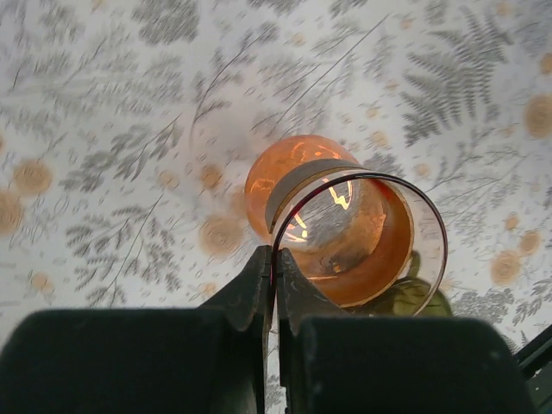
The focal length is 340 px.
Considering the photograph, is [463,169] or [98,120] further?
[463,169]

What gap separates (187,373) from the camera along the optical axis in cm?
3.0

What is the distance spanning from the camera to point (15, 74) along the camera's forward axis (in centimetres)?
25.9

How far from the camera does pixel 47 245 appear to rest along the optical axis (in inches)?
11.07

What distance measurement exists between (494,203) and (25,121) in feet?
1.501

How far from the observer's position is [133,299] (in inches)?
11.93

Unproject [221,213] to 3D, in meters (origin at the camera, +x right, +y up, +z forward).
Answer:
(-0.051, -0.003, 0.308)

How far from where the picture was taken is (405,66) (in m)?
0.324

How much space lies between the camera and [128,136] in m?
0.282

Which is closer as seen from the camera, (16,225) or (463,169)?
(16,225)

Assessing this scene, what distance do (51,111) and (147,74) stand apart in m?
0.082

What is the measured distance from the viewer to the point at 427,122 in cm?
33.7

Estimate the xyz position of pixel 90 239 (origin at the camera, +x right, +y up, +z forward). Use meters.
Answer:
(-0.161, -0.025, 0.288)

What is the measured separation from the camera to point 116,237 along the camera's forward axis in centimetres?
29.2

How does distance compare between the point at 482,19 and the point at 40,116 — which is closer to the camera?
the point at 40,116

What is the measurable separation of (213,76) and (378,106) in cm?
15.7

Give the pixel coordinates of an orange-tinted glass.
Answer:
(345, 233)

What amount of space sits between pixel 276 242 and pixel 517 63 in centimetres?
36.9
